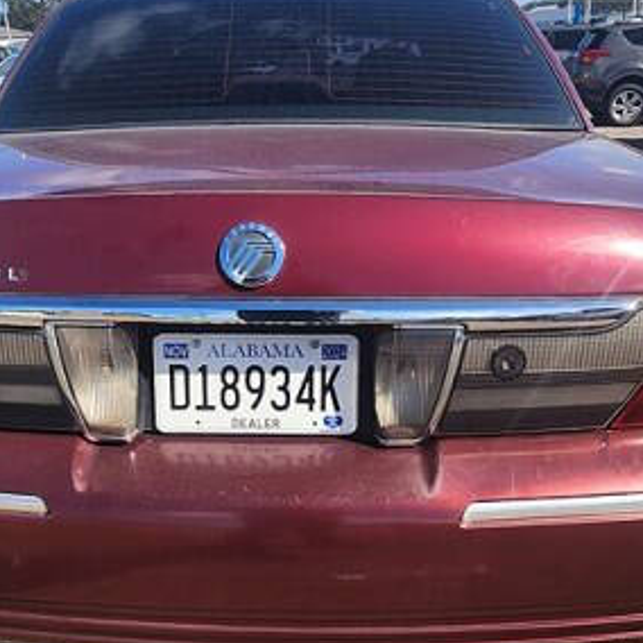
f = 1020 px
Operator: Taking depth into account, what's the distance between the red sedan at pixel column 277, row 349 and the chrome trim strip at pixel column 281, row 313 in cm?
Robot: 7 centimeters.
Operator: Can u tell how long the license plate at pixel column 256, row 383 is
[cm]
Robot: 31 centimeters.
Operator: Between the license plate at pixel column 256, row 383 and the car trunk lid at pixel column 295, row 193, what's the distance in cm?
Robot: 30 centimeters.
